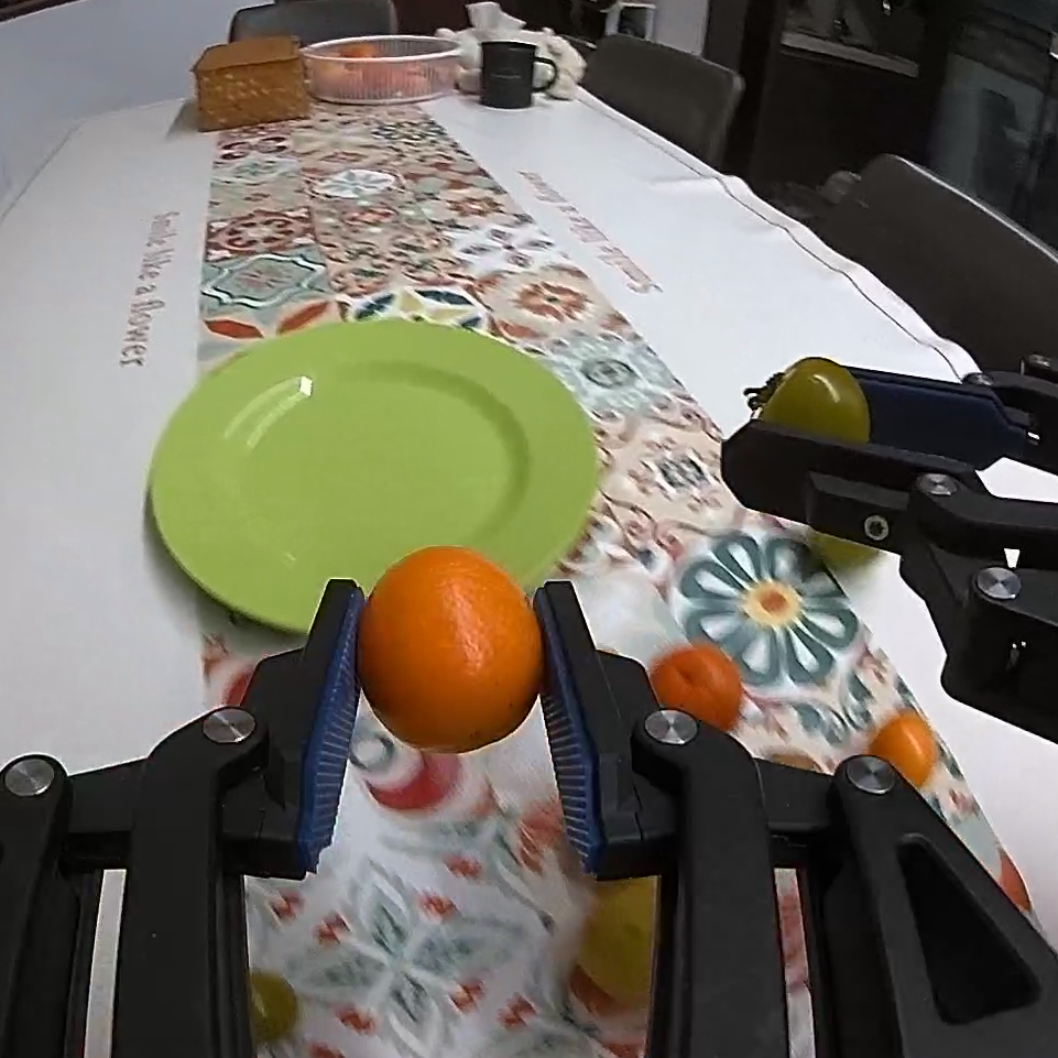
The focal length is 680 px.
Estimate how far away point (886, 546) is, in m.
0.10
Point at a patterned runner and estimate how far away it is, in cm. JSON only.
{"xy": [428, 945], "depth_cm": 17.5}
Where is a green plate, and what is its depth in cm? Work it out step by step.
Position in the image: (342, 448)
Edges: (152, 510), (588, 423)
Size in the image = sqrt((588 - 152)**2 + (510 - 423)**2) = 445 px
Real size ~ 21.8 cm
Distance from the camera = focal length * real size / size in the image = 680 * 21.8 / 445 = 33.3 cm
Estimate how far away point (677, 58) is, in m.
0.84
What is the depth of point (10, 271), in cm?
53.4
